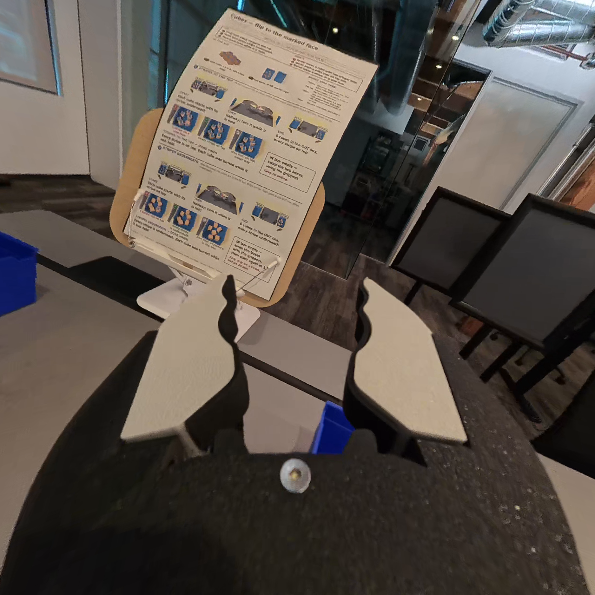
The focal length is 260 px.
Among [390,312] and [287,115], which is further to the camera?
[287,115]

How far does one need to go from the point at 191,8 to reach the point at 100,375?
5.116 m

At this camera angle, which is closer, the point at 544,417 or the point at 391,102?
the point at 544,417

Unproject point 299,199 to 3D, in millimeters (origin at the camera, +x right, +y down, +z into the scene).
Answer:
(3, -152, 397)

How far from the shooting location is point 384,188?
4.502m

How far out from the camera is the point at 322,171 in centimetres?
39.0

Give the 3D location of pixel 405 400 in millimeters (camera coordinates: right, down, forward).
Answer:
(29, 27, 67)

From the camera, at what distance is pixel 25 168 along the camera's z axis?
7.900 feet

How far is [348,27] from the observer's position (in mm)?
3936

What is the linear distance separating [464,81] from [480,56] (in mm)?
227

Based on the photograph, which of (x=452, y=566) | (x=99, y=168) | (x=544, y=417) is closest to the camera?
(x=452, y=566)

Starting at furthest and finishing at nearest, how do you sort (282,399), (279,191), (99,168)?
(99,168) → (282,399) → (279,191)

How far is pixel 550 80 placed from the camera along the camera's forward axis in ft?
8.889

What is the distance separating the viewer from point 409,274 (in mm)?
965

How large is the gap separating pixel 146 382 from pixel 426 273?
1.016 m

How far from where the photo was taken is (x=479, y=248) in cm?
84.8

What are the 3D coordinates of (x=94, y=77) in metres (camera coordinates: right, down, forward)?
(-1.989, -2.157, 2.507)

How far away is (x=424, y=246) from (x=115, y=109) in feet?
10.915

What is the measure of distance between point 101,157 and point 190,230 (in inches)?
136.33

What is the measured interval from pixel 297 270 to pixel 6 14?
3.044 meters

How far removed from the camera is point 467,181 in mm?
3295

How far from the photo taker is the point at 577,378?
2.699 metres

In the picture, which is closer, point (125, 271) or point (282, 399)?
point (282, 399)
